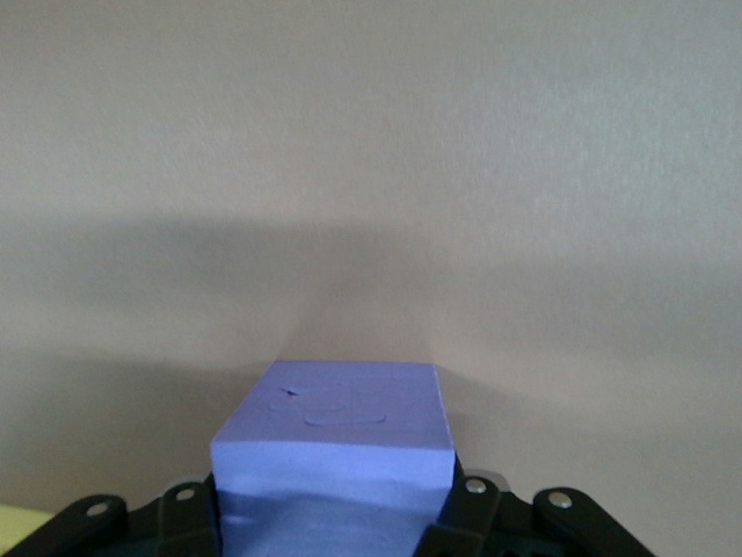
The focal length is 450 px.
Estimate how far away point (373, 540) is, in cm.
10.5
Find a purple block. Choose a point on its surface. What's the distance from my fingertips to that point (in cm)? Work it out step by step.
Where the fingertips would meet: at (344, 443), depth ≈ 16.4 cm
Purple block: at (333, 458), depth ≈ 10.2 cm
Ahead = object depth − fingertip depth = 10.2 − 16.4 = -6.2 cm
Right of the fingertips ≈ 0.2 cm
Down from the fingertips ≈ -1.9 cm
Distance = √(ahead² + right² + down²) = √((-6.2)² + 0.2² + (-1.9)²) = 6.5 cm
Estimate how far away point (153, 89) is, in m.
0.153
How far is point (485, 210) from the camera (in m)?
0.153
